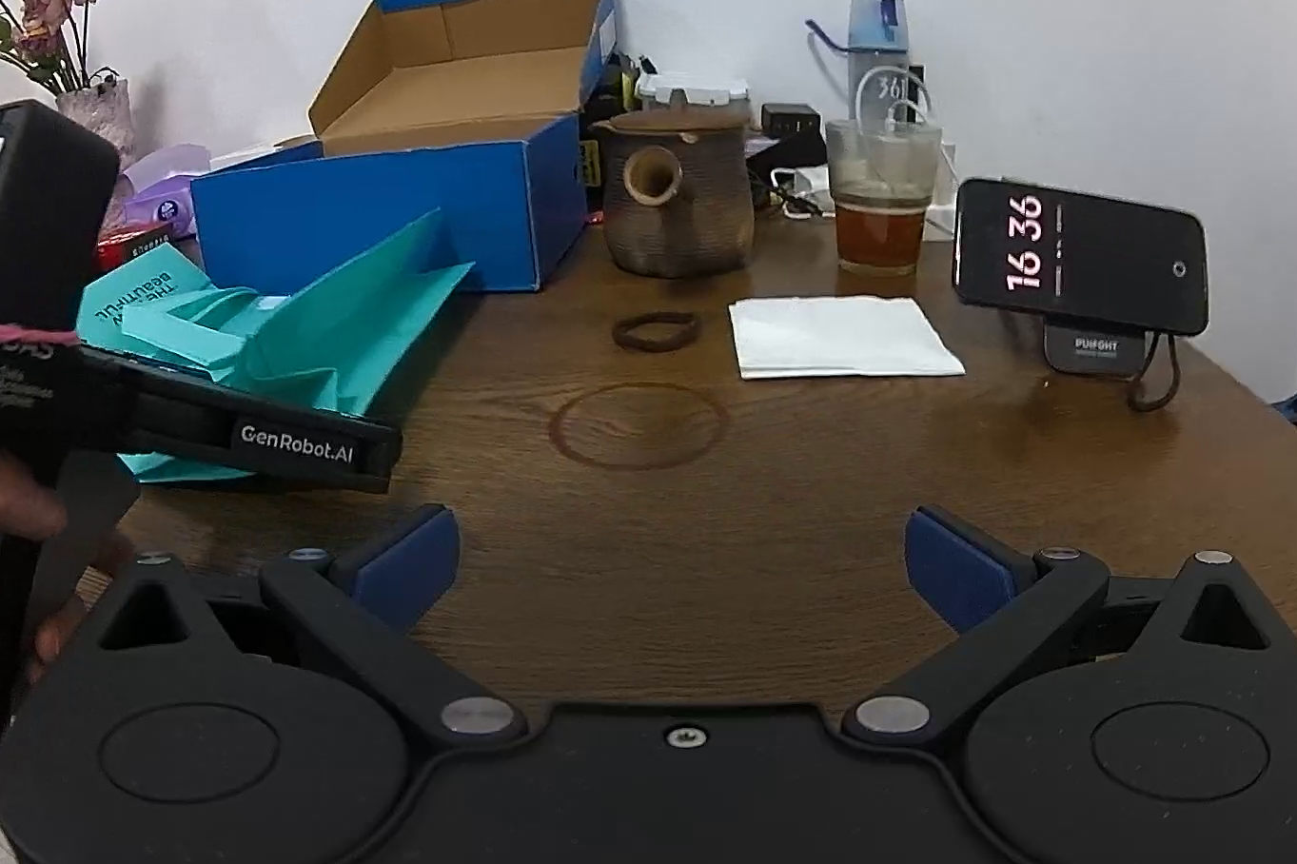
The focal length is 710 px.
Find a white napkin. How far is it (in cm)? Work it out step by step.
Position in the image: (854, 335)
Endpoints: (735, 339), (937, 335)
Apparent size = sqrt((937 - 735)**2 + (339 - 335)**2) = 202 px
Real size ~ 11.3 cm
Depth = focal length * real size / apparent size = 710 * 11.3 / 202 = 39.7 cm
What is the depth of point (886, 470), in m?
0.264
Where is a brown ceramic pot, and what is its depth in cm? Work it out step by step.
Position in the image: (679, 224)
Endpoints: (604, 197), (749, 188)
Apparent size = sqrt((749 - 604)**2 + (197 - 188)**2) = 145 px
Real size ~ 10.0 cm
Depth = focal length * real size / apparent size = 710 * 10.0 / 145 = 49.0 cm
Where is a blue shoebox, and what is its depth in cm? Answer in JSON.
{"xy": [452, 94], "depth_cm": 69.2}
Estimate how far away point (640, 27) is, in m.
0.752
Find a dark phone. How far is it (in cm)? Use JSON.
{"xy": [1060, 254], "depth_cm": 33.0}
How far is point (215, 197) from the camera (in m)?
0.439
